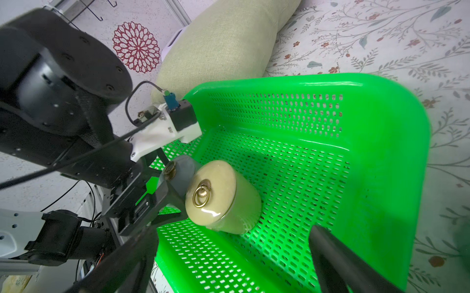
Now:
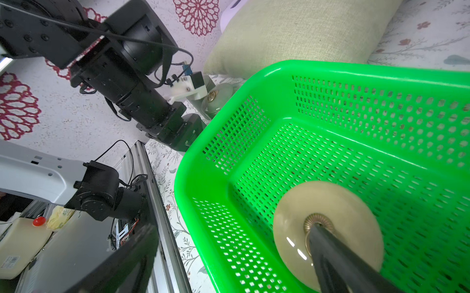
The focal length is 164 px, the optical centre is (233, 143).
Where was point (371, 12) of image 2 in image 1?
[253, 42]
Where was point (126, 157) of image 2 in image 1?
[86, 200]
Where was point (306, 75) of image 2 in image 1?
[217, 92]
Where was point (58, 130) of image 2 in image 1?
[1, 190]
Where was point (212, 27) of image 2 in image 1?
[156, 63]
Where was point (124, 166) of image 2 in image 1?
[85, 210]
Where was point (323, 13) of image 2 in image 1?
[222, 46]
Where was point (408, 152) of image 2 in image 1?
[287, 130]
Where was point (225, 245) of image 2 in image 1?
[169, 233]
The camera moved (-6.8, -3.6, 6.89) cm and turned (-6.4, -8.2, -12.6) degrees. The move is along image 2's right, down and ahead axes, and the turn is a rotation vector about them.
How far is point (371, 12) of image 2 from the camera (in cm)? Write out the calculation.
In image 1: (253, 42)
Lens distortion: small, but non-square pixels can throw off triangulation
Estimated depth ≈ 24.3 cm
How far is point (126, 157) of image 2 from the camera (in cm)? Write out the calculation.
In image 1: (86, 200)
Lens distortion: small
Without the rotation = (86, 200) rotated by (6.4, 8.2, 12.6) degrees = (120, 149)
Shift in y = 149 - 157 = -8 px, too small to triangulate
Estimated depth ≈ 63.3 cm
